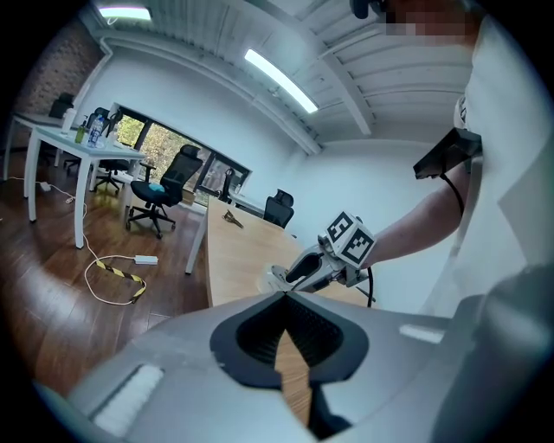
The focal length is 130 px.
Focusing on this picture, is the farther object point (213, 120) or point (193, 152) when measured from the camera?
point (213, 120)

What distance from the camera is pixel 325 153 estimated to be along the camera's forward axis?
2.31m

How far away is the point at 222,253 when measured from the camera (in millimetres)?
357

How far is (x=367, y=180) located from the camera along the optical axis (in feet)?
5.05

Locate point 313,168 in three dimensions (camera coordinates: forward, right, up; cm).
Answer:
(244.7, 65.2, 110.0)

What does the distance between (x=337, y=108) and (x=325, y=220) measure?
75.78 inches

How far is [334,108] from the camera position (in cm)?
171.1

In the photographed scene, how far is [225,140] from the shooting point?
231.2cm

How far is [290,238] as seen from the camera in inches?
44.28

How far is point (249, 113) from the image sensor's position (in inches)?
88.47

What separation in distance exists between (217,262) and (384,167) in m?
2.04

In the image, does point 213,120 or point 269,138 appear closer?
point 213,120

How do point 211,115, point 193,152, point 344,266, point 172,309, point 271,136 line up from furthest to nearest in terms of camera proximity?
point 271,136 > point 211,115 > point 193,152 > point 172,309 > point 344,266

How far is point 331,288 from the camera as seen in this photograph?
53.7 cm

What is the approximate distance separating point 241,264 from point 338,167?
221.6 cm

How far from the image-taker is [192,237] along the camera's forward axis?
1.61 m

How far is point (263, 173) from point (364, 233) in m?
2.97

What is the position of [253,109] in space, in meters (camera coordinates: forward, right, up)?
(2.230, -0.590, 2.429)

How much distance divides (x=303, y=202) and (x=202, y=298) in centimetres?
206.9

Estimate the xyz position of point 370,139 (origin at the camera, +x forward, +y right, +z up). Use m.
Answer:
(1.528, 1.341, 1.253)

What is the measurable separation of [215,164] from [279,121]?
5.286 ft

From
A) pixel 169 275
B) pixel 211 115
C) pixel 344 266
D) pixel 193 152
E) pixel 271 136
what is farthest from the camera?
pixel 271 136

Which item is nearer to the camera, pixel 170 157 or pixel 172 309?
pixel 172 309
